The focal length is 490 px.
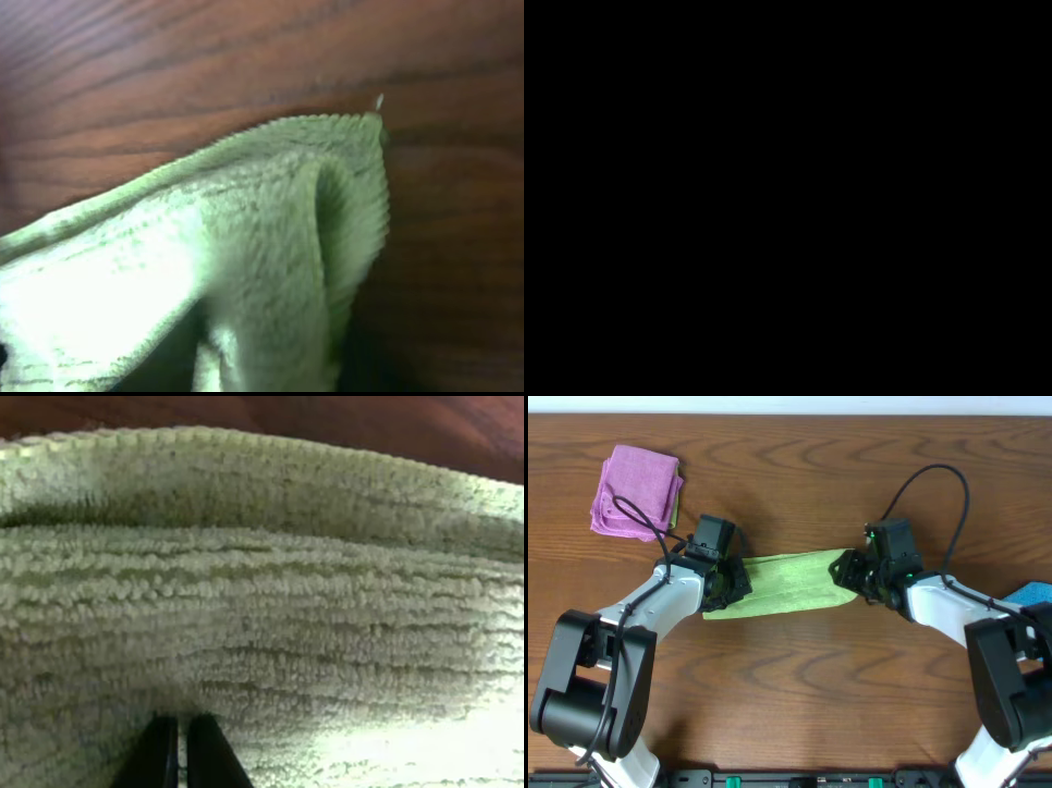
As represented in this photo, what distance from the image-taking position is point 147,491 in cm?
7.7

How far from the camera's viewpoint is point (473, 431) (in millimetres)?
112

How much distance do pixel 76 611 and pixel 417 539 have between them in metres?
0.069

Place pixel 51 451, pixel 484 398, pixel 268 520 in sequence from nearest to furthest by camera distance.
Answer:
pixel 51 451 < pixel 268 520 < pixel 484 398

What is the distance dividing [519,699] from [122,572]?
0.310 feet

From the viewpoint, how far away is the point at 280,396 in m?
0.090

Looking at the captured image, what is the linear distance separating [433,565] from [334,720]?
0.119 feet

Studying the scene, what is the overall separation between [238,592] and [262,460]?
0.023 meters

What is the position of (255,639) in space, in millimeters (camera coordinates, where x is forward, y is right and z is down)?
(89, -1, 8)

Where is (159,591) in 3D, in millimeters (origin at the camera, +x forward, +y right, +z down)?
(77, -17, 0)

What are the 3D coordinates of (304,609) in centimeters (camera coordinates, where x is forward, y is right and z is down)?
(9.2, 0.7, 0.3)

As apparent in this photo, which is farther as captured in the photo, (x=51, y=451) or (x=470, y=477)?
(x=470, y=477)

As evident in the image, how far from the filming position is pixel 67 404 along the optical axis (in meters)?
0.074

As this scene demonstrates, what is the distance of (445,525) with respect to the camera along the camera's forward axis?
0.107m

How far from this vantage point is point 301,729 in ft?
0.321

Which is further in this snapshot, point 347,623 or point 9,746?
point 347,623

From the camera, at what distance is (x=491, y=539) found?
4.45 inches

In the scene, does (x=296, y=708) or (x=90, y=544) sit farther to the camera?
(x=296, y=708)

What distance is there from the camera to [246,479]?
84 mm

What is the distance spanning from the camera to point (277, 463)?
86 millimetres

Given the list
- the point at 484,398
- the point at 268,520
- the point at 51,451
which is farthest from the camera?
the point at 484,398
